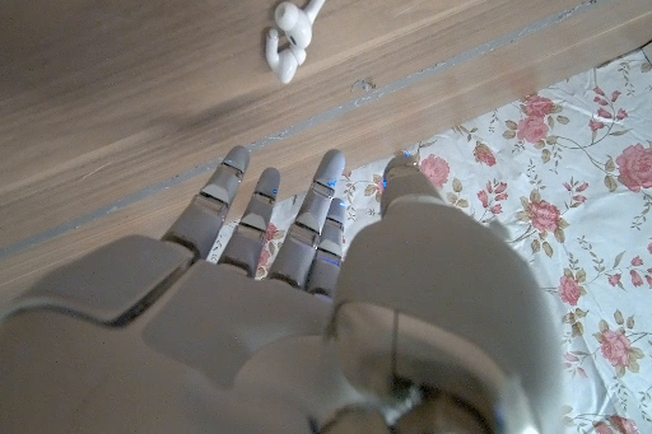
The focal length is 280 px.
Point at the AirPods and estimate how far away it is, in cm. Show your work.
Location: (293, 38)
Opposite edges: (274, 18), (312, 33)
Size in the image = √((312 − 274)² + (33 − 18)²) = 41 px
True size ≈ 2.3 cm
Depth = focal length × true size / size in the image = 280 × 2.3 / 41 = 15.7 cm
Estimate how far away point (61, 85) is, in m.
0.138
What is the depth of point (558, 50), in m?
0.386
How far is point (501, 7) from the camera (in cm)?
23.1
